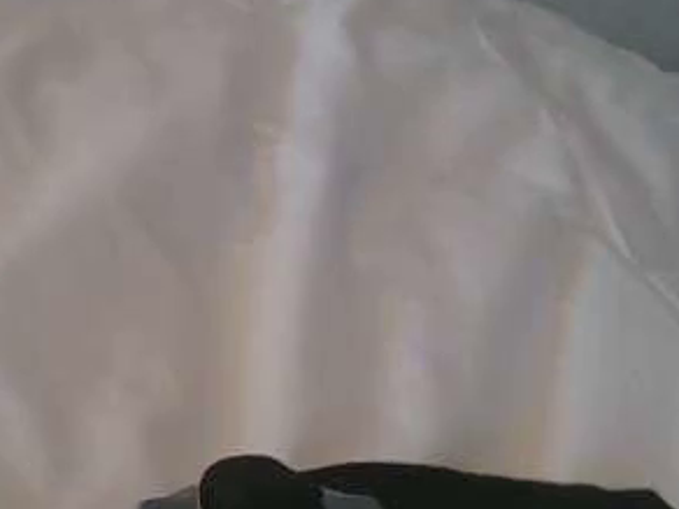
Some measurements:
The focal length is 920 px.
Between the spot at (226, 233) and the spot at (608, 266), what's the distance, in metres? It's about 0.223 metres.
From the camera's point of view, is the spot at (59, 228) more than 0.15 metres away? yep
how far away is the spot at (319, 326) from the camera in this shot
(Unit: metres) About 0.317 metres.
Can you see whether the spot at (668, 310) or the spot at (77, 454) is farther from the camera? It's the spot at (668, 310).
